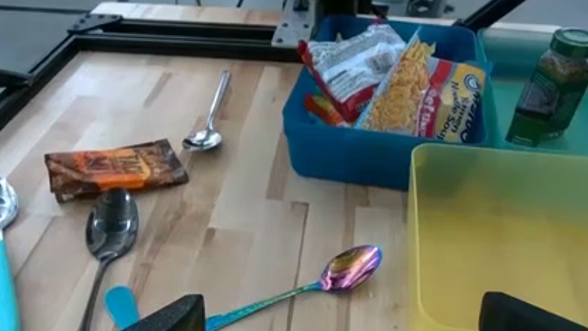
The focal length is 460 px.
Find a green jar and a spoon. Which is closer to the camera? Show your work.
Green jar: pixel (554, 91), depth ~ 44.3 cm
Spoon: pixel (352, 265), depth ~ 36.2 cm
Comparison: 36.2 < 44.3
Closer to the camera: spoon
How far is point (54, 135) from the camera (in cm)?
51.0
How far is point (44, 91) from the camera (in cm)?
57.6
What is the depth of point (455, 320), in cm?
34.8
